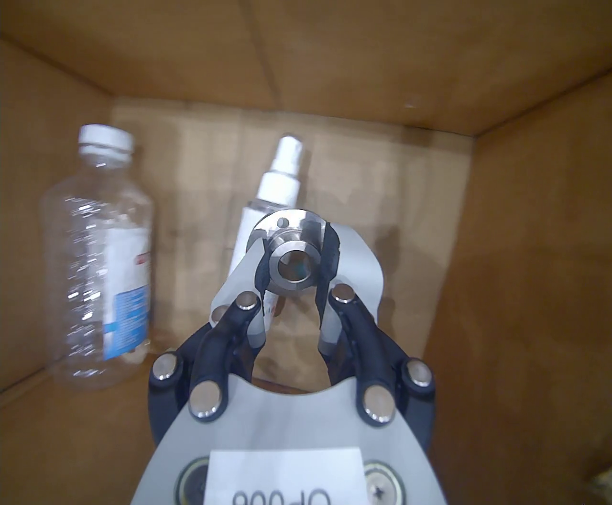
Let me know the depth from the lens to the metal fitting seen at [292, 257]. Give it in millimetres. About 127mm
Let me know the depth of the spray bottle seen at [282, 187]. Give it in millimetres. About 151mm
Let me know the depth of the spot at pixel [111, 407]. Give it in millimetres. About 142mm
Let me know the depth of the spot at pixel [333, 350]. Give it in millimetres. About 81mm
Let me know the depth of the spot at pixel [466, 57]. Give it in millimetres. About 86mm
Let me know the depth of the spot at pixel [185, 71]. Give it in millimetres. About 136mm
